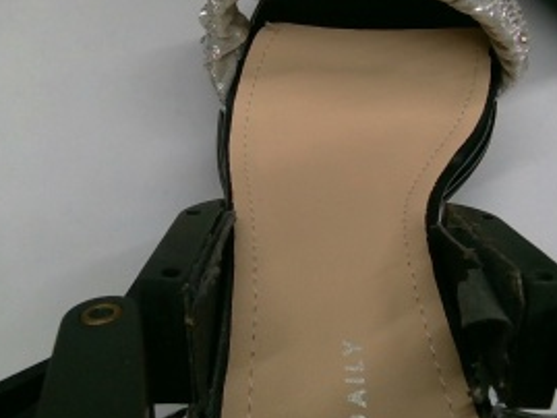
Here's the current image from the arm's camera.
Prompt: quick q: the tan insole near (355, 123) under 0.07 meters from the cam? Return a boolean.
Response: False

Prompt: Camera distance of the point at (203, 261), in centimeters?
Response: About 7.8 centimeters.

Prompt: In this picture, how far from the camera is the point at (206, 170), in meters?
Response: About 0.160 meters.

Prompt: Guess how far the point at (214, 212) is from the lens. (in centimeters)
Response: About 9.5 centimeters.

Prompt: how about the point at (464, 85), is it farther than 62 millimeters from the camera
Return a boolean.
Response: True

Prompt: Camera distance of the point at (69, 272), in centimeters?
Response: About 14.4 centimeters.

